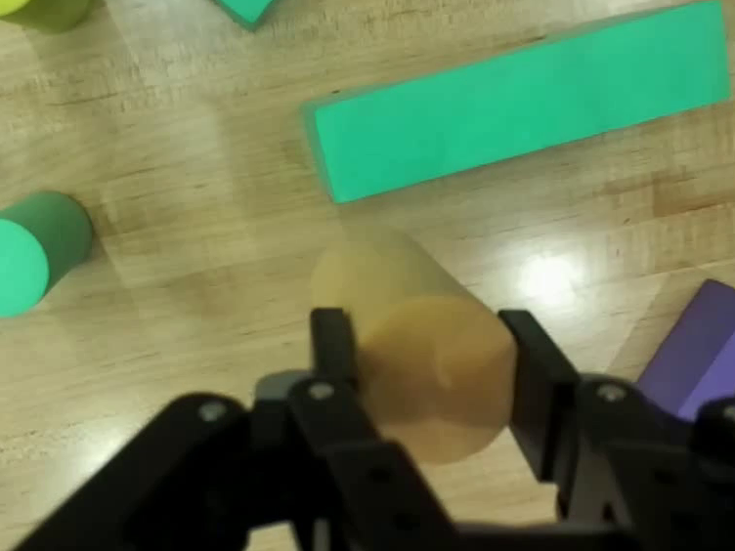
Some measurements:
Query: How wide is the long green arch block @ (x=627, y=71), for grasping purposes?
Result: 3.6 cm
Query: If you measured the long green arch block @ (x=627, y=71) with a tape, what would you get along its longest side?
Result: 15.4 cm
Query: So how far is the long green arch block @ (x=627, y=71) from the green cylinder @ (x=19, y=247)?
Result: 23.3 cm
